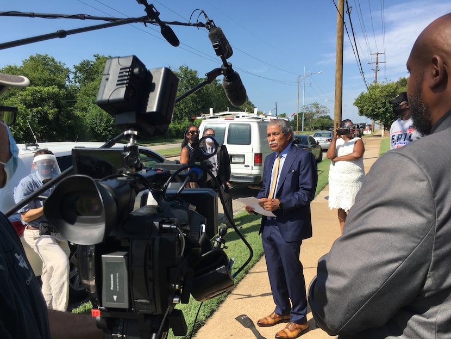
Report the depth value at the clear face shield @ (45, 166). In m, please. Roughly is fine. Return JSON. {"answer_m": 3.7}
The boom microphone @ (218, 37) is how far from the dark trousers @ (285, 273) (m)? Roughly is fine. Return JSON. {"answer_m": 1.9}
What's the depth to the dark trousers @ (285, 273) (m)? Roughly is fine. Return JSON. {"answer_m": 3.3}
between point (430, 236) and the brown leather shoe @ (273, 320) which is further from camera
Return JSON. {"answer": "brown leather shoe @ (273, 320)"}
If I'm looking through this camera, how far away is the boom microphone @ (218, 37) (m)? Roughly is fine. Return JSON. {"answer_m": 2.3}
I'd like to know which is nearer the camera: point (296, 223) or point (431, 251). Return JSON. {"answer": "point (431, 251)"}
What's the distance to point (2, 176) from the camera position (m)? Roughly is fine. Return JSON. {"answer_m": 1.9}
